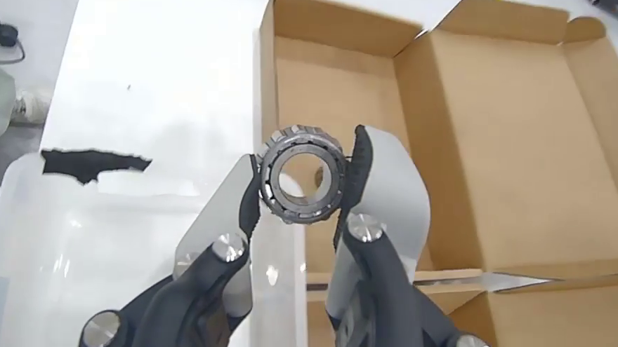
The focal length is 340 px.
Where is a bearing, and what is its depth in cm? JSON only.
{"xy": [303, 214], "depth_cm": 12.8}
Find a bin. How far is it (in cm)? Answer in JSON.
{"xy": [31, 248], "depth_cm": 27.1}
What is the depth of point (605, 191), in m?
0.373
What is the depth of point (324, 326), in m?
0.314
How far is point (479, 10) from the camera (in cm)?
41.2
